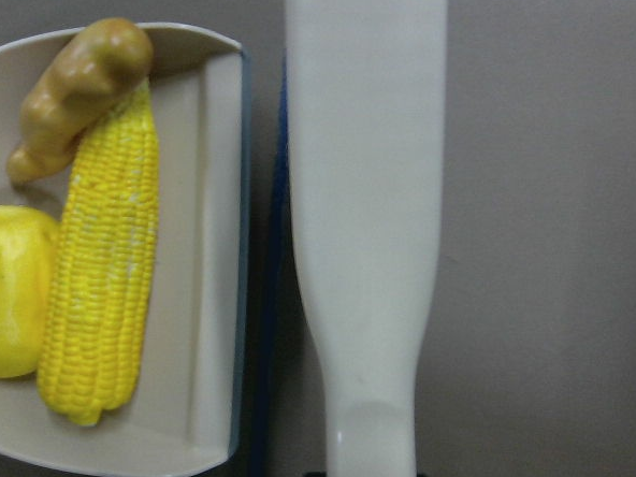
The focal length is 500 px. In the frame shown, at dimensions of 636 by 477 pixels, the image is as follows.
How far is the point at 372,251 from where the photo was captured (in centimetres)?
12.2

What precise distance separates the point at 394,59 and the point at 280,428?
24.8 cm

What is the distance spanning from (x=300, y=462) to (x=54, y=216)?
0.687ft

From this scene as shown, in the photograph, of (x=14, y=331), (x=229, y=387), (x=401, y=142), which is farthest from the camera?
(x=229, y=387)

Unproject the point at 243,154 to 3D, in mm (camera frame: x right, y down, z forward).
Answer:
(-42, -48, 281)

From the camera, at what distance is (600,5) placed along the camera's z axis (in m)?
0.274

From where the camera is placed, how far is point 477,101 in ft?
0.929

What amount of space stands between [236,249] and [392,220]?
0.173m

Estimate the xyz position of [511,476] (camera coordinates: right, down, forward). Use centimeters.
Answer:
(11.6, 14.2, 29.6)

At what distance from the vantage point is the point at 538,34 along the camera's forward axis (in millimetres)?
278

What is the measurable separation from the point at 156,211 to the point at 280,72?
0.353 feet

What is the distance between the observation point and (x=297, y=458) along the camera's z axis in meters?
0.306

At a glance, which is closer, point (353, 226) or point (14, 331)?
point (353, 226)

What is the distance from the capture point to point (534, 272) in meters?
0.288

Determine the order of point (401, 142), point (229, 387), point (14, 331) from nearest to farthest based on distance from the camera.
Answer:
1. point (401, 142)
2. point (14, 331)
3. point (229, 387)

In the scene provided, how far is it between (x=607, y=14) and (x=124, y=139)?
10.76 inches

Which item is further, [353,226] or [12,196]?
[12,196]

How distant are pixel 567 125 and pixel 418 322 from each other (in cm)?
21.2

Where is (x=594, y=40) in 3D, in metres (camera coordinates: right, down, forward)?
(0.155, -0.111, 0.276)

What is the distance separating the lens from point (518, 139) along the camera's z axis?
28.3 centimetres

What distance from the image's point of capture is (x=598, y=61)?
0.276 meters

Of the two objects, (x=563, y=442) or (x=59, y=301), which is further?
(x=563, y=442)

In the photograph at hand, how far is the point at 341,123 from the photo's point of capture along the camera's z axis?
4.68 inches
